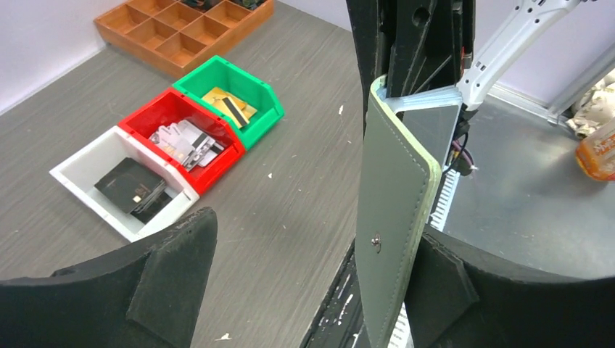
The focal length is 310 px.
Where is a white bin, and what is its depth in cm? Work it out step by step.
Location: (80, 172)
Endpoints: (99, 215), (152, 152)
Span in the image = √((152 - 99)² + (215 - 152)²) = 82 px
Physical span ≈ 12.0 cm
Distance = focal length × physical span / span in the image = 310 × 12.0 / 82 = 45.4 cm
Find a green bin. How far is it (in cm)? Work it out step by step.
Location: (218, 74)
Endpoints: (199, 67), (270, 128)
Span in the image = √((270 - 199)² + (128 - 67)²) = 94 px
Physical span ≈ 18.7 cm
Distance = focal length × physical span / span in the image = 310 × 18.7 / 94 = 61.7 cm
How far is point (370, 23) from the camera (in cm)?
17.4
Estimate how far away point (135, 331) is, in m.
0.078
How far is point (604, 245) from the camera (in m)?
0.595
